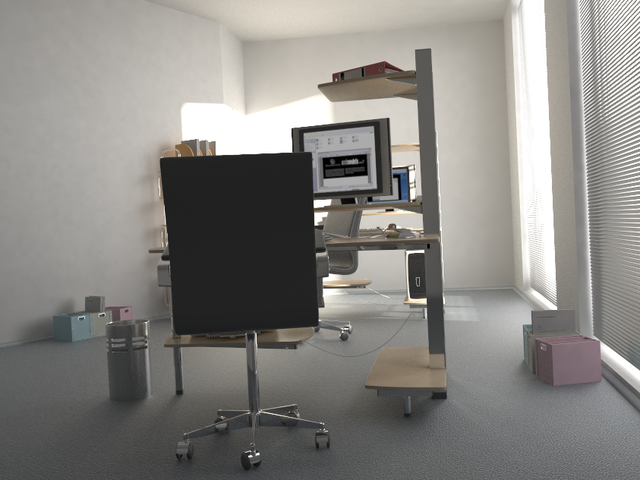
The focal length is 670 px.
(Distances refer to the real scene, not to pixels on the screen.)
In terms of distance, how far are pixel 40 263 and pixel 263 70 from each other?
3606 mm

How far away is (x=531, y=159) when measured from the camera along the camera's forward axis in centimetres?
618

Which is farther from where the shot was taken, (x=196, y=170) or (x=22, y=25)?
(x=22, y=25)

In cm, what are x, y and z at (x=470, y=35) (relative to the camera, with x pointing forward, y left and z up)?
(746, -168, 229)

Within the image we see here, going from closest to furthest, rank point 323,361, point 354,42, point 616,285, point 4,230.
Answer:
point 616,285 → point 323,361 → point 4,230 → point 354,42

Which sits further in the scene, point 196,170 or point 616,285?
point 616,285

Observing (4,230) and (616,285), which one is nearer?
(616,285)

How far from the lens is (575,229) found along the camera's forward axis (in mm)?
3893

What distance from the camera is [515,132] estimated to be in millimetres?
6699

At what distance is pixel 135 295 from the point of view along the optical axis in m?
6.20

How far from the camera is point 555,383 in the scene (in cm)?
312

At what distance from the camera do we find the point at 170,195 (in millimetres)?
2187

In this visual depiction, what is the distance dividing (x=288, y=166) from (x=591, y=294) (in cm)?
246

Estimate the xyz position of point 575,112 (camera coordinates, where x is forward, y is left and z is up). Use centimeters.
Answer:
(388, -149, 74)

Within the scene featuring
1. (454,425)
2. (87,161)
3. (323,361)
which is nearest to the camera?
(454,425)

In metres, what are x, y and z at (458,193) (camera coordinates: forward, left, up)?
(7.53, -1.56, 0.53)

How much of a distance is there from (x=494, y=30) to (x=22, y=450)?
649cm

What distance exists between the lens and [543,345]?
3253 millimetres

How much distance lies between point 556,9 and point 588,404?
8.44 feet

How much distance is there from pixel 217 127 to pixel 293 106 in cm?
114

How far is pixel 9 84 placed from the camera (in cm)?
532

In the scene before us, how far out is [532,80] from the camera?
5.86m

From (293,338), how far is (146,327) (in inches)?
30.0
